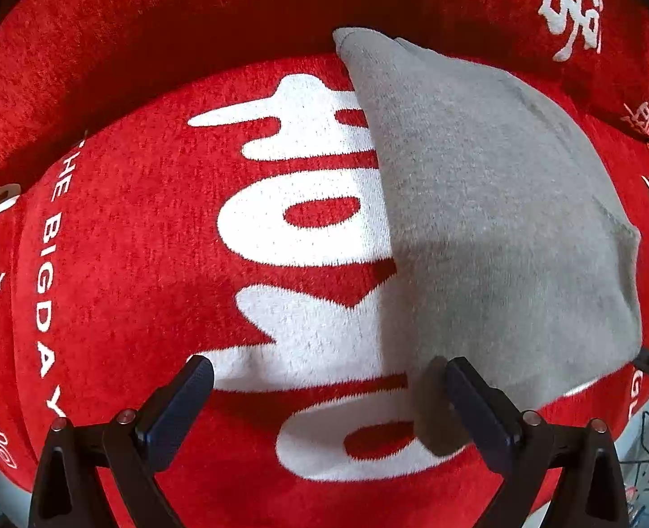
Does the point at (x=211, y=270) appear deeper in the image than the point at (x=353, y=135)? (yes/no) no
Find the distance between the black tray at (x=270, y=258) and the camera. not visible
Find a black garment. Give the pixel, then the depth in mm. not in view
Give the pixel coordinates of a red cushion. (x=145, y=241)
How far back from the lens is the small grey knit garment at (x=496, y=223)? roughly 137 mm
